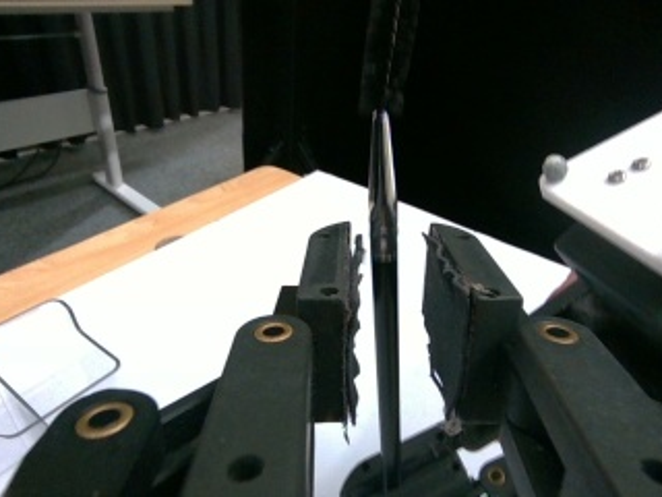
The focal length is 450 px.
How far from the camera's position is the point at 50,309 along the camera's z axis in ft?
1.286

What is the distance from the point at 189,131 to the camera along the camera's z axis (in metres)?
2.334

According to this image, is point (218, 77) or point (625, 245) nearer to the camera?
point (625, 245)

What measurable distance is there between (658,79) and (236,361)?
3.485ft

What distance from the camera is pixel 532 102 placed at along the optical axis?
1.009 m

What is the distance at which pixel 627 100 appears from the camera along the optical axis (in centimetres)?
88.1

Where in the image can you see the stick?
(383, 208)

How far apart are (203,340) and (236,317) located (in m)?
0.037

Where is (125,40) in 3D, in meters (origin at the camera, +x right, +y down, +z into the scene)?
(-0.897, -0.908, 1.971)

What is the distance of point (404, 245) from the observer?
0.529 m

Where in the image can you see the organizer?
[13, 384]

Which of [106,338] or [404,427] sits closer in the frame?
[404,427]

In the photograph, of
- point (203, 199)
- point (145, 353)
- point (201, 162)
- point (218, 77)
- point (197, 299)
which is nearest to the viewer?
point (145, 353)

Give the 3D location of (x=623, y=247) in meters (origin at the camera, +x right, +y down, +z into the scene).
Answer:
(0.078, 0.000, 0.116)

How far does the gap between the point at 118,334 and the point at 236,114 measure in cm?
240.8

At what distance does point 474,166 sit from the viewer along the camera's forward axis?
1.163 metres

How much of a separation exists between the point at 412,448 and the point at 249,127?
58.94 inches

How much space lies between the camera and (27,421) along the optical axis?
0.222m

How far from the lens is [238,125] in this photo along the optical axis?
8.079 ft
